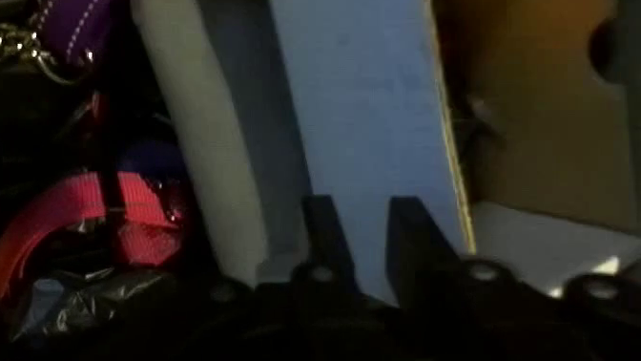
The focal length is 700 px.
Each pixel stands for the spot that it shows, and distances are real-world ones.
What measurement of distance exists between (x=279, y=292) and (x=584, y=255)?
16.7 centimetres

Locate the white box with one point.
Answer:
(341,38)

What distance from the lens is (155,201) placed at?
0.32m

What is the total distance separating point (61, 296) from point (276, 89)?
0.13 m

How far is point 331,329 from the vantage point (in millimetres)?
105

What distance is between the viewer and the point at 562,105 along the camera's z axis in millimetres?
281

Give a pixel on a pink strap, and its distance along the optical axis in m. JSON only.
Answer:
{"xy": [78, 211], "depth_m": 0.307}

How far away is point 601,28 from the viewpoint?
0.26 metres

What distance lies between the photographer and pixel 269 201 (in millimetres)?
297

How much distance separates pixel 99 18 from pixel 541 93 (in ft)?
0.60

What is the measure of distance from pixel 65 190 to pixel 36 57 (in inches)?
2.42

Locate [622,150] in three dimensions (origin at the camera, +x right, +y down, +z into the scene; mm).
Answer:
(106, -11, 264)

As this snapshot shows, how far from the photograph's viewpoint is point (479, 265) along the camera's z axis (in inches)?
5.36

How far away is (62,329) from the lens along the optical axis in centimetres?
30.2

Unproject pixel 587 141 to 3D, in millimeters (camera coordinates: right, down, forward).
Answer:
(99, -15, 276)

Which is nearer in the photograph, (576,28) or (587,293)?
(587,293)

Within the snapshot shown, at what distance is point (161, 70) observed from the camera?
280 millimetres

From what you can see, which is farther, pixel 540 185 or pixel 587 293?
pixel 540 185

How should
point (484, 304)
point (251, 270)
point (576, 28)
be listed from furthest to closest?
point (251, 270) → point (576, 28) → point (484, 304)
